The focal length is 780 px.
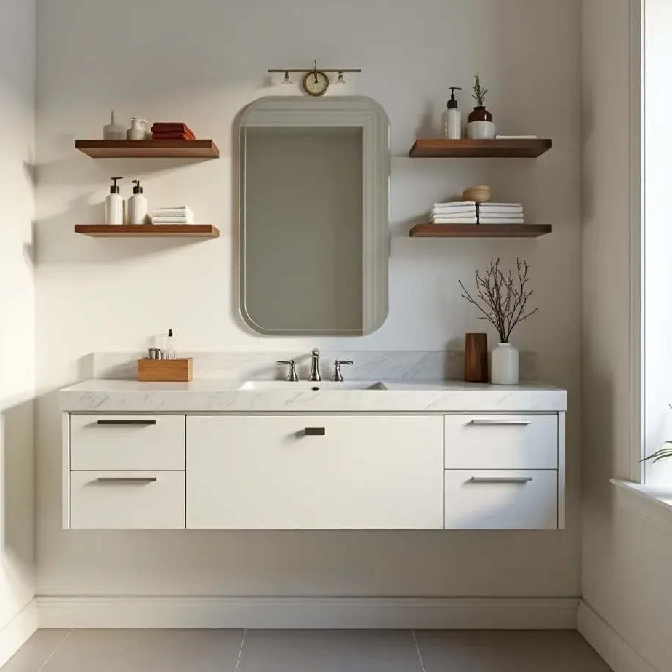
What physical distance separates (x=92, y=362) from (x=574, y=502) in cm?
202

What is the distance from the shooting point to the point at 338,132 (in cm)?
314

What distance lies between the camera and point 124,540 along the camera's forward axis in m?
3.13

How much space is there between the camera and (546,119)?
315cm

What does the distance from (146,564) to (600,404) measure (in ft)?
6.18

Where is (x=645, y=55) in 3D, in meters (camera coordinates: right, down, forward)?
(1.00, -0.91, 2.55)

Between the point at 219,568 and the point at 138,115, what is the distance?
185 cm

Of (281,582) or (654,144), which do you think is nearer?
(654,144)

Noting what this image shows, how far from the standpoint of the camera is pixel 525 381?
10.2ft

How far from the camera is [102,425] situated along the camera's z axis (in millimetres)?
2684

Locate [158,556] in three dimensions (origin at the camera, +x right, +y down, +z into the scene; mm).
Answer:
(-711, 887, 3126)

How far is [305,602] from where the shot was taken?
310cm

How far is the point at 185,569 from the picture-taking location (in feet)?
10.2

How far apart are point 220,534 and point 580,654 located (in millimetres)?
1434

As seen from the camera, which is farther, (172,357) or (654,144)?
(172,357)

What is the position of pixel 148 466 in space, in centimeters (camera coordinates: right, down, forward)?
(-65, 45, 269)

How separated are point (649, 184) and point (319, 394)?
4.22ft

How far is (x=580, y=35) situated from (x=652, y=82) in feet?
2.31

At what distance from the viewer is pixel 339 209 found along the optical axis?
10.3 feet

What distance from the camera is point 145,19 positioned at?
314 centimetres

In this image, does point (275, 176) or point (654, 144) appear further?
point (275, 176)
